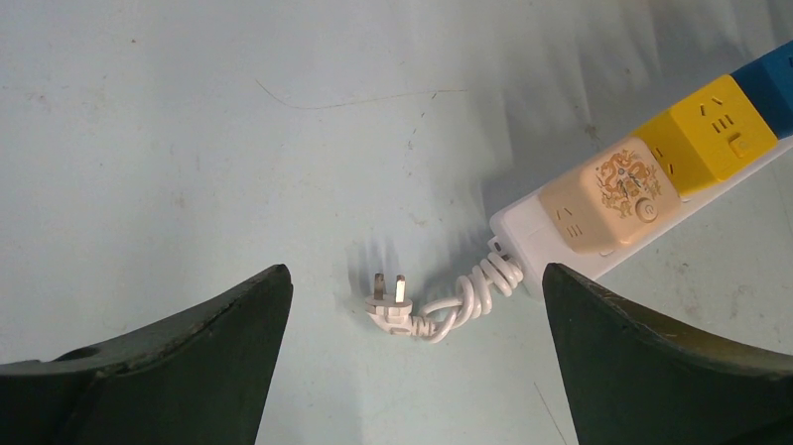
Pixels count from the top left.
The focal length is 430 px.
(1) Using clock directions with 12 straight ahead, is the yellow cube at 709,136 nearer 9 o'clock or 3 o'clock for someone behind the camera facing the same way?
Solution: 3 o'clock
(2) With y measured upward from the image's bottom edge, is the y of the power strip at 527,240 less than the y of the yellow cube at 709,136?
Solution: yes
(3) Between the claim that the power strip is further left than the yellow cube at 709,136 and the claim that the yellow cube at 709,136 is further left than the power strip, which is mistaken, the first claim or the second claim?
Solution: the second claim
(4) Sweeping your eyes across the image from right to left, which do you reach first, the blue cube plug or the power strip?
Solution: the blue cube plug
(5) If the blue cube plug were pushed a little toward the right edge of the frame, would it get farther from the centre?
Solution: yes
